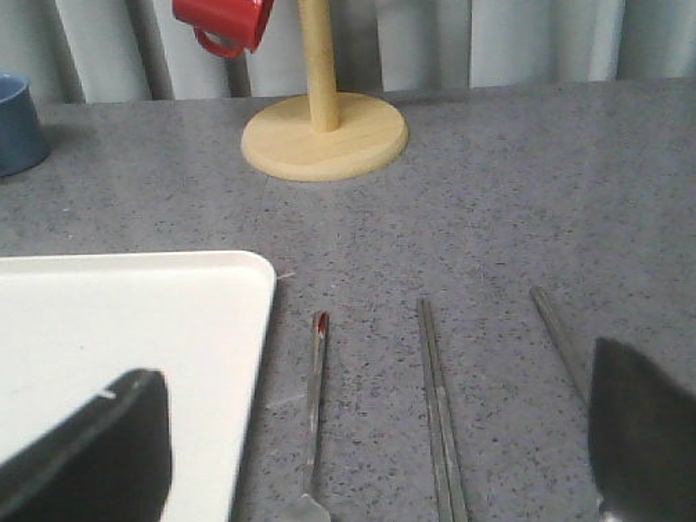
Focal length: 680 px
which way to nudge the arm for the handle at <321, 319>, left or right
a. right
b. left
b. left
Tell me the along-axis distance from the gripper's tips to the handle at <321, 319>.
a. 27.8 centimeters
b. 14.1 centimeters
a. 27.8 centimeters
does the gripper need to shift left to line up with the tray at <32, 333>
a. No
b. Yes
b. Yes
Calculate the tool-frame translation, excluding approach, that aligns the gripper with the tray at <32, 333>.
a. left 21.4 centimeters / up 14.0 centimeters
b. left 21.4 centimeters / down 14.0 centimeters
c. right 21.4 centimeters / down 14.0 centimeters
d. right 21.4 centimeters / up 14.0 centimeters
b. left 21.4 centimeters / down 14.0 centimeters
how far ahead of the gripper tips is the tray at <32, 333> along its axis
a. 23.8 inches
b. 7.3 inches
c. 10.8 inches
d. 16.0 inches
c. 10.8 inches
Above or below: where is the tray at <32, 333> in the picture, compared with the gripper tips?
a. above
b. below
a. above
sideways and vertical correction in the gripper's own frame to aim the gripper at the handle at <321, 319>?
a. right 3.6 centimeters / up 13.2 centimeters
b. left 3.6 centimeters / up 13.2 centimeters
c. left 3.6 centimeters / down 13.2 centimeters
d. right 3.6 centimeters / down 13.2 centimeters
c. left 3.6 centimeters / down 13.2 centimeters
